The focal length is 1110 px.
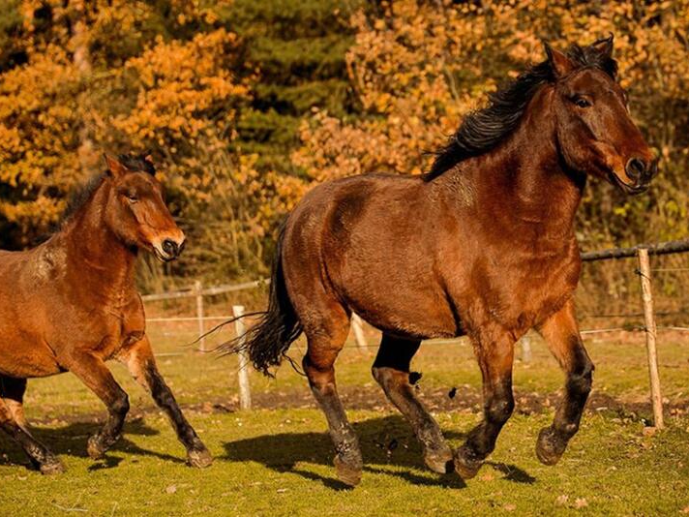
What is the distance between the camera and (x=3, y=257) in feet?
33.5

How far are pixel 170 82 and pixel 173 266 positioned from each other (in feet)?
18.3

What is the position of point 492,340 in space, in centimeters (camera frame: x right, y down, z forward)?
(92, 51, 691)

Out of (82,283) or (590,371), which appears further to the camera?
(82,283)

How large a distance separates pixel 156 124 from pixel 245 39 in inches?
144

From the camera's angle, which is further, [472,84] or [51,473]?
[472,84]

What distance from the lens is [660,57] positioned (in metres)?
21.7

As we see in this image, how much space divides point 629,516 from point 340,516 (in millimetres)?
1776

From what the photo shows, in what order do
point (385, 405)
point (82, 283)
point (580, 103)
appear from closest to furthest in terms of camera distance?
point (580, 103) → point (82, 283) → point (385, 405)

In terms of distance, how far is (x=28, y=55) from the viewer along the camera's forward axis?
34865mm

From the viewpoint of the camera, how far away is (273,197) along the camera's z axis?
2864 cm

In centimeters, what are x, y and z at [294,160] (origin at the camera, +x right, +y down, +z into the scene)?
(-110, -217, 2442)

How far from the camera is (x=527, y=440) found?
9.54m

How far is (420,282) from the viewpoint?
24.0 feet

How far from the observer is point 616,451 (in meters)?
8.81

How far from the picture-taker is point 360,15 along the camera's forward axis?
24585mm

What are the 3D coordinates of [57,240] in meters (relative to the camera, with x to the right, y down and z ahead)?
(-2.53, -0.16, 9.67)

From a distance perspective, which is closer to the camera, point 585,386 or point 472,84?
point 585,386

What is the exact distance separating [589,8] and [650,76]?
6.20 feet

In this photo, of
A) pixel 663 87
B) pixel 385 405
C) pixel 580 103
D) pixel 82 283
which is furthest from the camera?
pixel 663 87

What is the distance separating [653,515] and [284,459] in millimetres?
3788

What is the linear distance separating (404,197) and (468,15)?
18.0 metres

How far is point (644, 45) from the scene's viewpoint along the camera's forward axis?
2185cm
